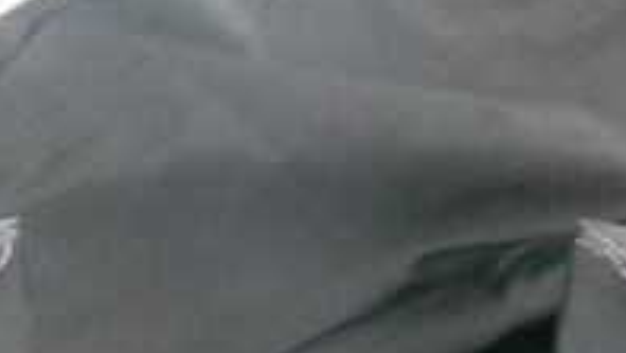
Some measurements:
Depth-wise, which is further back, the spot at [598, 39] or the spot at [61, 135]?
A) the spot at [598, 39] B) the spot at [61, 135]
A
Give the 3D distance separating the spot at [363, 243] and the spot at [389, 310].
0.020 m
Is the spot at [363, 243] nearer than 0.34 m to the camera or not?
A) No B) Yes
B
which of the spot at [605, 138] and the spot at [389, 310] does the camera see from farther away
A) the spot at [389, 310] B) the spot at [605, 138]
B
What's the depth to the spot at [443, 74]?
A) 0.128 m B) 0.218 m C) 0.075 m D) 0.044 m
B
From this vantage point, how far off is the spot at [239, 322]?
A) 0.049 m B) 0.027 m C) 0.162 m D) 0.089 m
C
